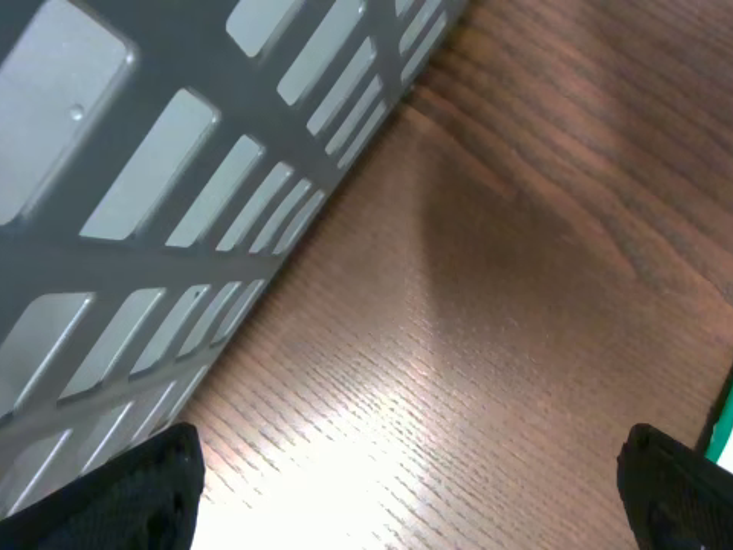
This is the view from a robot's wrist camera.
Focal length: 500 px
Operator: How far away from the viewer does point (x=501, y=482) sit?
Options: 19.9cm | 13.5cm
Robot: 19.9cm
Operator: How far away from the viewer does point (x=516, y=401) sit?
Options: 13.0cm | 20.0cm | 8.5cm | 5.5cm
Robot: 20.0cm
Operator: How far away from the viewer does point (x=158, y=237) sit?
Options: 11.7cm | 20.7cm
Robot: 11.7cm
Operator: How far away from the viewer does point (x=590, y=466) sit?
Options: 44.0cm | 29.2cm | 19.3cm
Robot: 19.3cm
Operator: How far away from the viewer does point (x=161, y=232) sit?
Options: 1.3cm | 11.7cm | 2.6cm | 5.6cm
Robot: 11.7cm
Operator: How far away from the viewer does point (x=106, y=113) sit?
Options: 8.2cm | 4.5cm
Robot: 8.2cm
